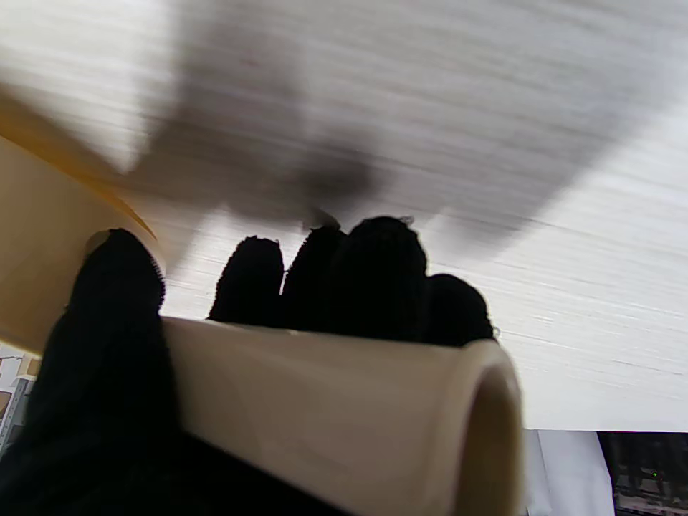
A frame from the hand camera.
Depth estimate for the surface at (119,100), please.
Its depth is about 8.8 cm.

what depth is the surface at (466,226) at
Depth: 12.3 cm.

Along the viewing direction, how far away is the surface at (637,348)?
I'd estimate 20.6 cm.

